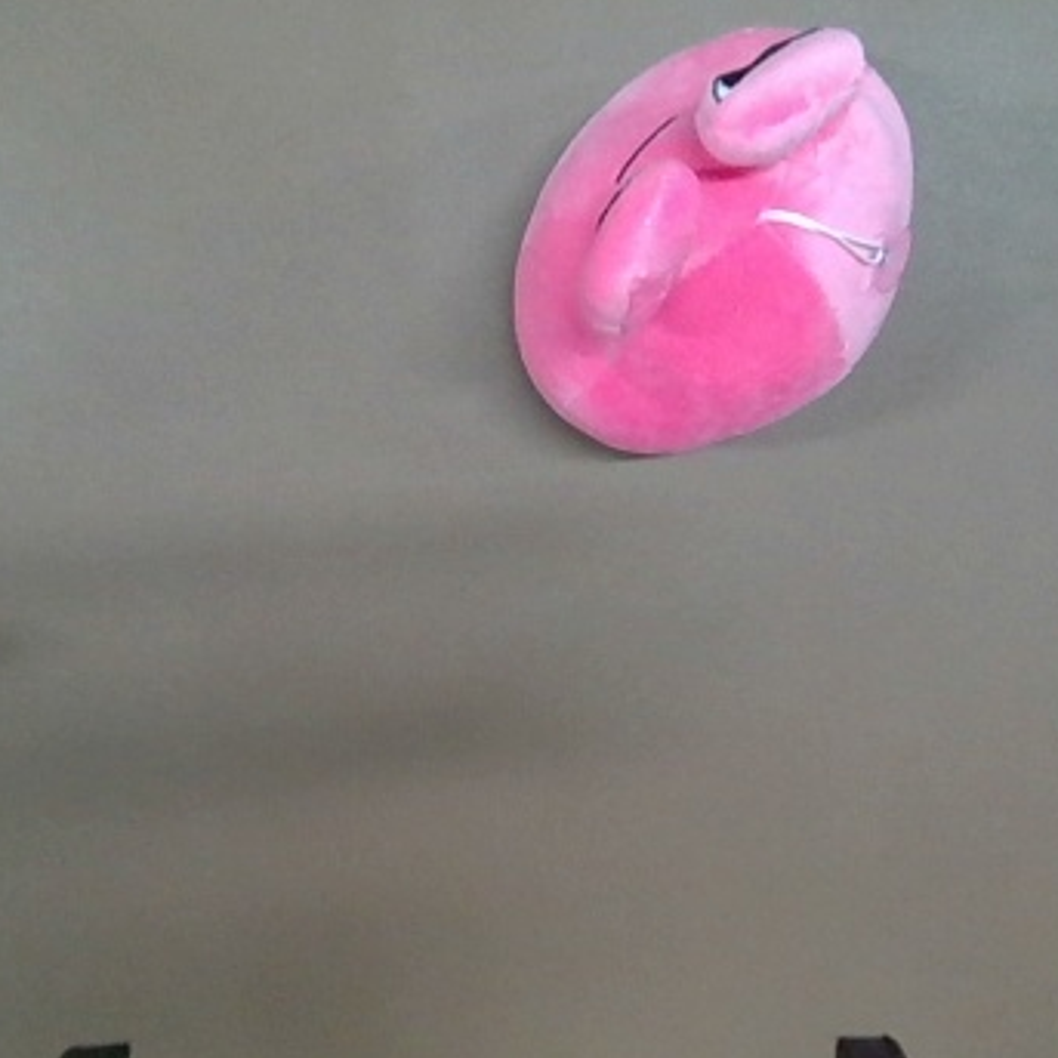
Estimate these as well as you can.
Measure the width of the pink toy seen at (714,257) from the image.
1. 18.0 cm 2. 8.6 cm
-> 1. 18.0 cm
